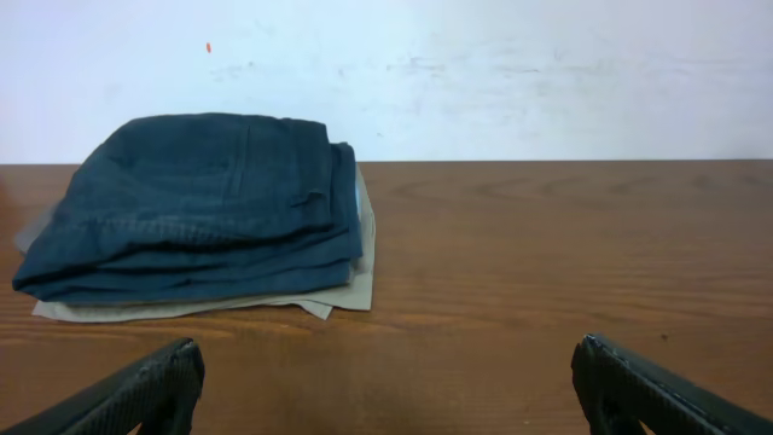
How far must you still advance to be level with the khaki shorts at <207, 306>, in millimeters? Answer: About 189 millimeters along the axis.
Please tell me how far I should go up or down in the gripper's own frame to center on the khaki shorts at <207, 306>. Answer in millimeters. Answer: Move 137 millimeters down.
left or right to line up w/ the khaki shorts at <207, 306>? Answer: Should be left.
